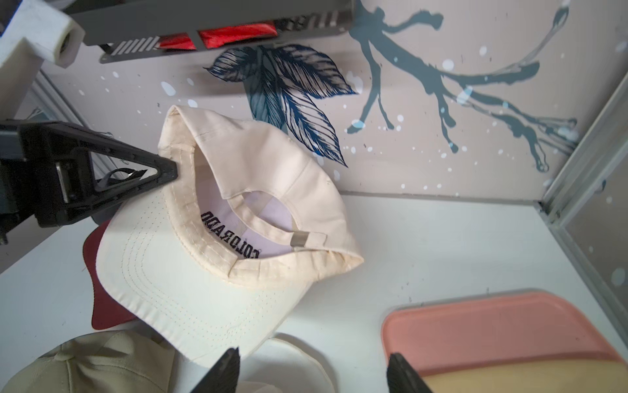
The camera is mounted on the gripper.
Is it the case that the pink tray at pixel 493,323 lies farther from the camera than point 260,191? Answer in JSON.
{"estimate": true}

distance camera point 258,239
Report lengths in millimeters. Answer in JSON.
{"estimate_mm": 253}

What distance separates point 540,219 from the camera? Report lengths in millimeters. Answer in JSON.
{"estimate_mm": 421}

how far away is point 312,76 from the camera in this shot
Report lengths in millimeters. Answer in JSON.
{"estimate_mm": 453}

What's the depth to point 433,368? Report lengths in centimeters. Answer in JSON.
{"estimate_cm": 27.6}

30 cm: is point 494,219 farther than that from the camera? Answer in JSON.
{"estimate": true}

